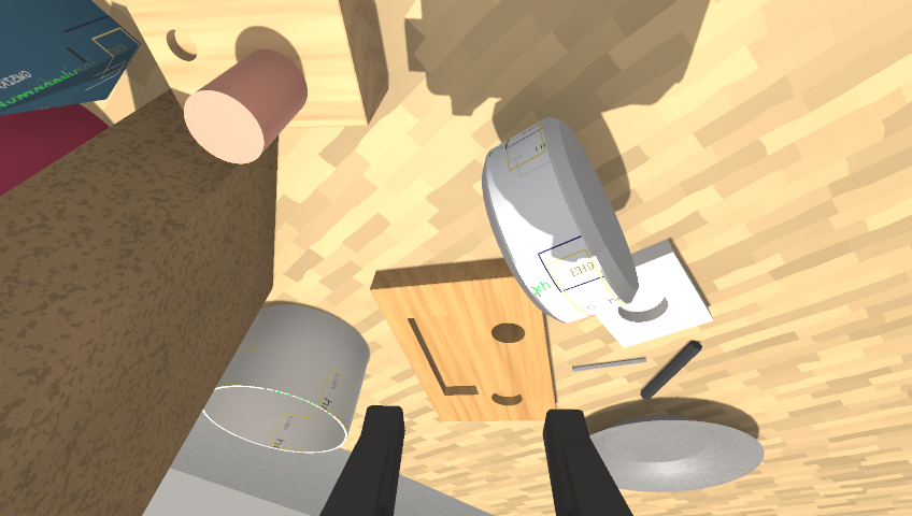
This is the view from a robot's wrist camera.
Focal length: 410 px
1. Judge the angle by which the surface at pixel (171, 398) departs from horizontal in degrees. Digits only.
90
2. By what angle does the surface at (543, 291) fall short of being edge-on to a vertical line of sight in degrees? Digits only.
84
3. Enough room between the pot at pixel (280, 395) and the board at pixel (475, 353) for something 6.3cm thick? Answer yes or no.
no
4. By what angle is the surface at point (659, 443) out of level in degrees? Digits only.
0
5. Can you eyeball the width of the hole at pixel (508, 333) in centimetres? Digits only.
2.3
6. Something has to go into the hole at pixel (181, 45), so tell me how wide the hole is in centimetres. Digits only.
1.1
